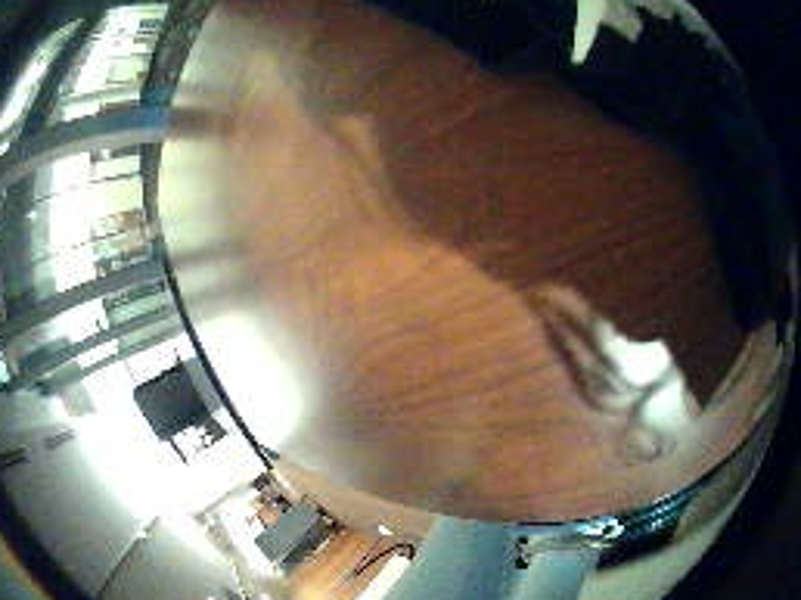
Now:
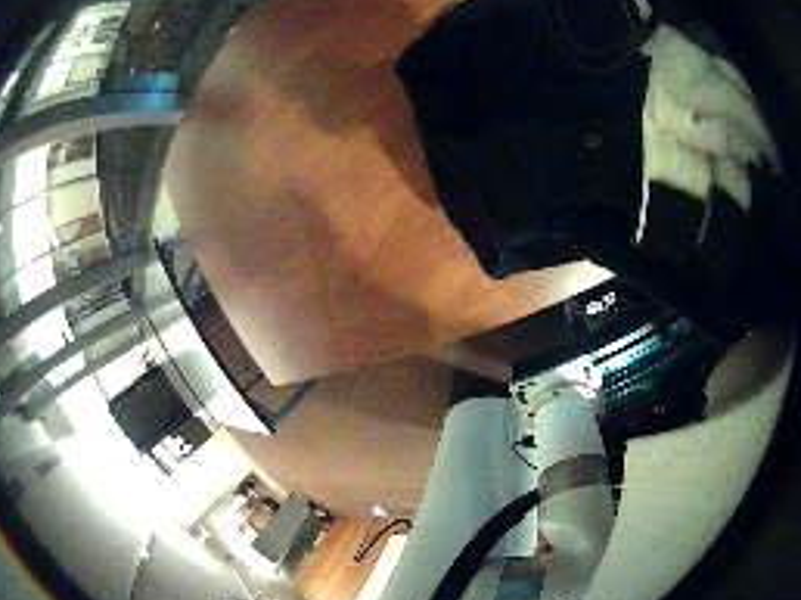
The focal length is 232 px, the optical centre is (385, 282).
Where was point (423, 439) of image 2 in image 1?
hidden
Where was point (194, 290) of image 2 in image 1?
hidden
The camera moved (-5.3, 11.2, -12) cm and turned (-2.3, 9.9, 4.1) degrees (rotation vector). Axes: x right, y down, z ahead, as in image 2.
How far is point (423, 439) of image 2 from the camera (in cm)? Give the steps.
In image 1: hidden, so can't triangulate
Depth by eye ~ 147.4 cm
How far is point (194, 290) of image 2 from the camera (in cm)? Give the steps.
In image 1: hidden, so can't triangulate
Depth by eye ~ 160.0 cm
